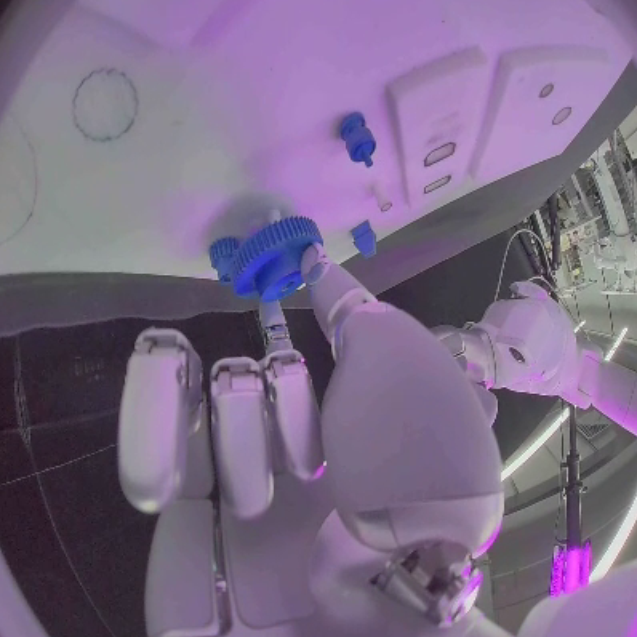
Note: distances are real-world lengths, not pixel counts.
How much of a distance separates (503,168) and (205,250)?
0.276m

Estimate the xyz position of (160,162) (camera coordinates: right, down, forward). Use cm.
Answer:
(-6.5, -5.2, 6.8)

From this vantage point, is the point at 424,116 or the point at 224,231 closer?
the point at 424,116

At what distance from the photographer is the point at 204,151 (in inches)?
2.96

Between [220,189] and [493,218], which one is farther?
[493,218]

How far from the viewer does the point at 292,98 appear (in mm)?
70

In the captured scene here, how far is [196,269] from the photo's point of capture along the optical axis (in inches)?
5.87

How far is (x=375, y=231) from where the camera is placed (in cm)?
22.4

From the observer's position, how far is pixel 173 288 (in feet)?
0.521

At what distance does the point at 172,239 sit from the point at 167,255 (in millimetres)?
15

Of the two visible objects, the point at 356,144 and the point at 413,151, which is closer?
the point at 356,144

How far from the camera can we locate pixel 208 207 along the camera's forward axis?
105 millimetres

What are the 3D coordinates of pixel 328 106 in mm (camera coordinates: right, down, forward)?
(3, -75, 79)

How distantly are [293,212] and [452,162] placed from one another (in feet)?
0.405

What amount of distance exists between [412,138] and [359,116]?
0.037 metres

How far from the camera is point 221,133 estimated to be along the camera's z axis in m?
0.072

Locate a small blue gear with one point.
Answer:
(276,256)

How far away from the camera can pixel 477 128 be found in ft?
0.332
